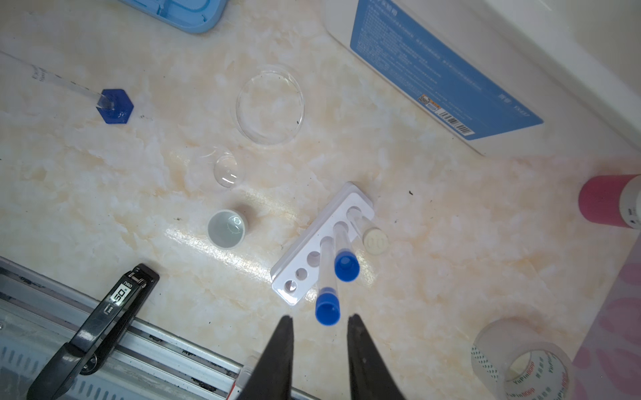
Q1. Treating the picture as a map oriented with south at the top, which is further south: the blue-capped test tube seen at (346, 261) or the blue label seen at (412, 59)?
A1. The blue label.

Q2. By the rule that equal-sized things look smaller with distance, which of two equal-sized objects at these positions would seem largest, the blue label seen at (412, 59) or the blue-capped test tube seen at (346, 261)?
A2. The blue-capped test tube.

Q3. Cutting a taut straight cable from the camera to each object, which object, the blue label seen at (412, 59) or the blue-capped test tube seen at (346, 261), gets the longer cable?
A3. The blue label.

